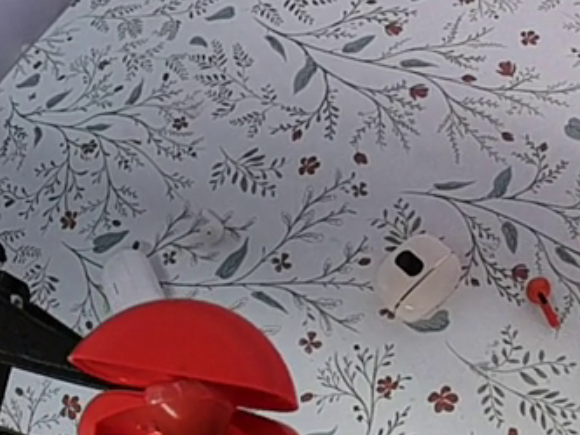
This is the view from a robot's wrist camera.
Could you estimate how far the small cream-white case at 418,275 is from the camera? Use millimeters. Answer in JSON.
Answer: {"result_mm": 358}
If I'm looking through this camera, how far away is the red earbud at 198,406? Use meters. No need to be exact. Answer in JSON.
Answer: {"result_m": 0.10}
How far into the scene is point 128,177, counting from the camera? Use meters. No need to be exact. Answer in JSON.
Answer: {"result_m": 0.49}
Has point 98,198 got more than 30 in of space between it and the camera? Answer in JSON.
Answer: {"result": false}
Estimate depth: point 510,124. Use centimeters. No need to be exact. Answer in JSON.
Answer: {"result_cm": 42}
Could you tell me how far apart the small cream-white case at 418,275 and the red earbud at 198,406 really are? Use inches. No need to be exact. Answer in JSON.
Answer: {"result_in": 11}
